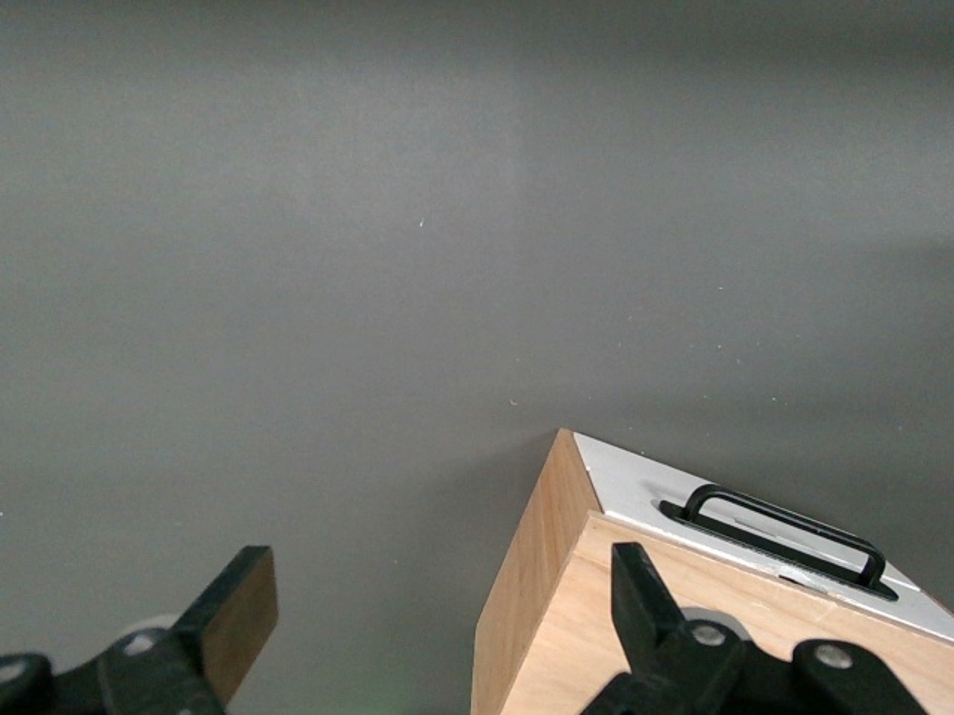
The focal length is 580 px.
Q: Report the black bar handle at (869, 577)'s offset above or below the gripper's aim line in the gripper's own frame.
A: Down: 128 millimeters.
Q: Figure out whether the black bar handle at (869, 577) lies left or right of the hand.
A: Right.
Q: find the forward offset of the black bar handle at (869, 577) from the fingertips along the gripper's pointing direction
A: About 271 millimeters.
